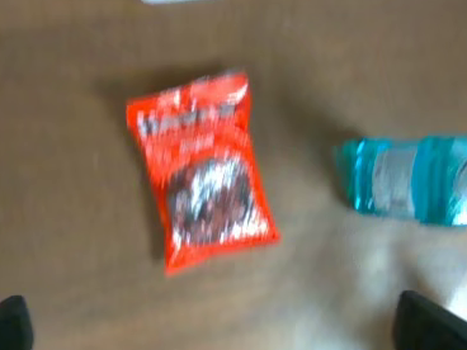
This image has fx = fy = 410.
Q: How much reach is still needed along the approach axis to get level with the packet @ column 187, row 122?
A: Looks like 0.271 meters.
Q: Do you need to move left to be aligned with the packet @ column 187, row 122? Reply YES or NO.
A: YES.
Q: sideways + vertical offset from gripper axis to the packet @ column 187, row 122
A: It's 0.025 meters to the left and 0.047 meters down.
